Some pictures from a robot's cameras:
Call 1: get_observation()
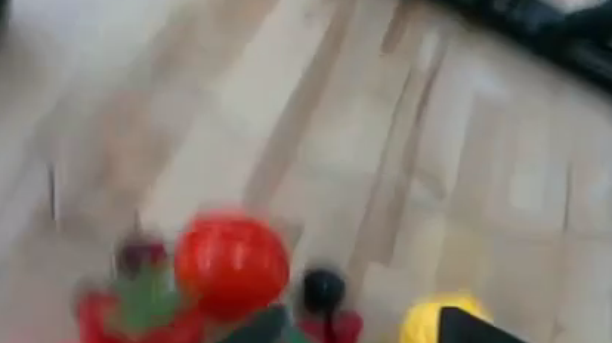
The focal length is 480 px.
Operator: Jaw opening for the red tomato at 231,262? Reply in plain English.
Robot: For the red tomato at 231,262, the width is 51 millimeters.
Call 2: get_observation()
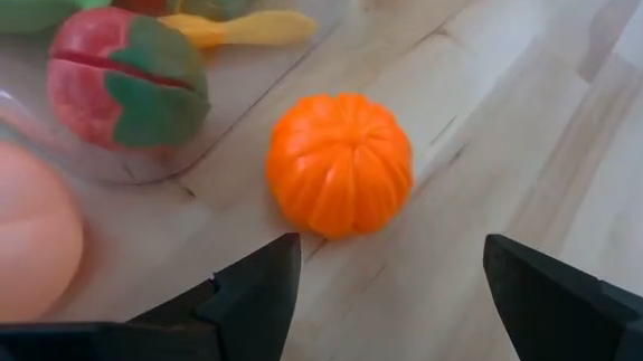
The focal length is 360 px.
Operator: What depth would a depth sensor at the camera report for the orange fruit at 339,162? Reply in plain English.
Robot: The orange fruit at 339,162 sits 111 millimeters from the camera.
